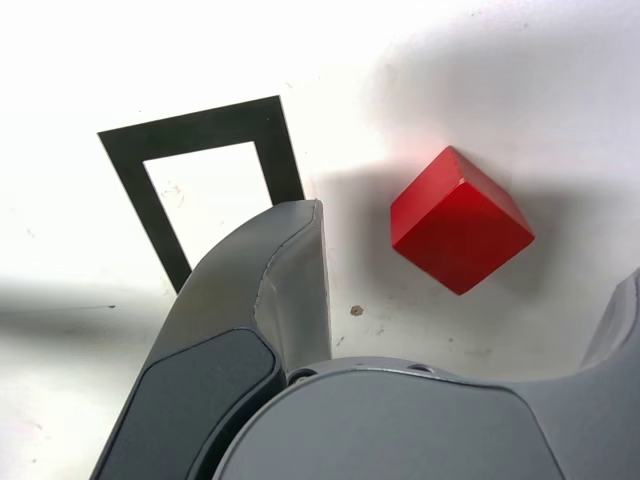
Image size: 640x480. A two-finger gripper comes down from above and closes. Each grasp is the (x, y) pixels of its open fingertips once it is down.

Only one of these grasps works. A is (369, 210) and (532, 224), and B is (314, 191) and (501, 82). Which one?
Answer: A

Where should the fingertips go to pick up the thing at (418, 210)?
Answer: [[397, 271], [520, 128]]

